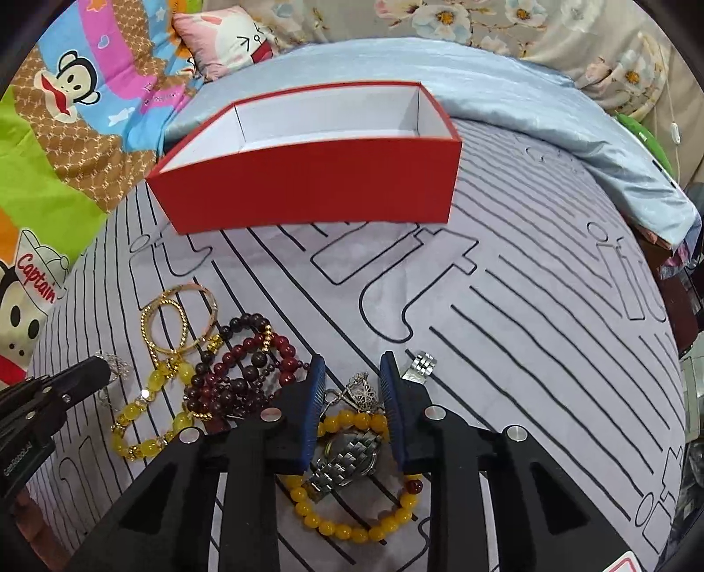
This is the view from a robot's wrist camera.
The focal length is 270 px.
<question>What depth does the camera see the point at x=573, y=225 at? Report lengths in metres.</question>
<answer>Maybe 0.178 metres.</answer>
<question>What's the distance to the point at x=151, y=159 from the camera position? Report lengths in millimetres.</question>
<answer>342 millimetres from the camera.</answer>
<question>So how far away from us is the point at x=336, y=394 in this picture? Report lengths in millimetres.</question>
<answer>The point at x=336, y=394 sits about 128 millimetres away.</answer>
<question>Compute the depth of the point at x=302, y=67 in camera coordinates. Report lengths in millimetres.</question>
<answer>It's 470 millimetres away.</answer>
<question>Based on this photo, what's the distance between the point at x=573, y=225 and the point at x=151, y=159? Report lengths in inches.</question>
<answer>Just about 24.0 inches.</answer>
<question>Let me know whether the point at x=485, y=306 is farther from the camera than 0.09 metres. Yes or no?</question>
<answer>yes</answer>
